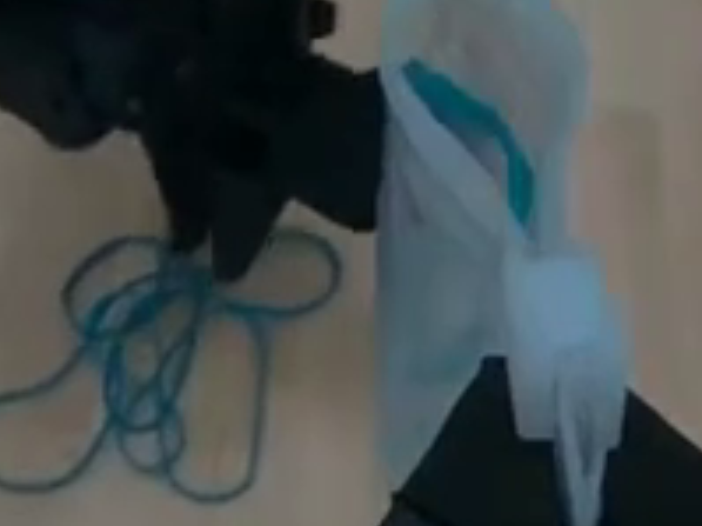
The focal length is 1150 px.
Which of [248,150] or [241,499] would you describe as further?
[241,499]

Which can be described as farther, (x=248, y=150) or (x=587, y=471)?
(x=248, y=150)

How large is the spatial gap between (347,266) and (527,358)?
349mm

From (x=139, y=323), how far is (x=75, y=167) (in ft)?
0.233

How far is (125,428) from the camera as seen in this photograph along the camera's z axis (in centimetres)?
40.9

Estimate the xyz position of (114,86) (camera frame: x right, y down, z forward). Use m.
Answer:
(-0.062, -0.047, 0.310)

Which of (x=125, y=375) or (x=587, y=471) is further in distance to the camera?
(x=125, y=375)

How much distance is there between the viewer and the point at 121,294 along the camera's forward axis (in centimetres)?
42.6

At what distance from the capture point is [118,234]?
17.35 inches

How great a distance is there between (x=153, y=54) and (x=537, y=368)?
0.241m

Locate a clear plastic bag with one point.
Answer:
[456,231]

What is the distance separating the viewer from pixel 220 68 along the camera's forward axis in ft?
1.099

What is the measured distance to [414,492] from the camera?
0.077m

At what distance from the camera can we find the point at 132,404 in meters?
0.412

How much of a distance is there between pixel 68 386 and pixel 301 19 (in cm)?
15.9

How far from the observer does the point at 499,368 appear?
0.336ft

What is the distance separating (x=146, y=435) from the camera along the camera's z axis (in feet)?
1.342

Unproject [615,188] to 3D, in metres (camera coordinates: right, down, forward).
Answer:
(0.108, -0.030, 0.455)
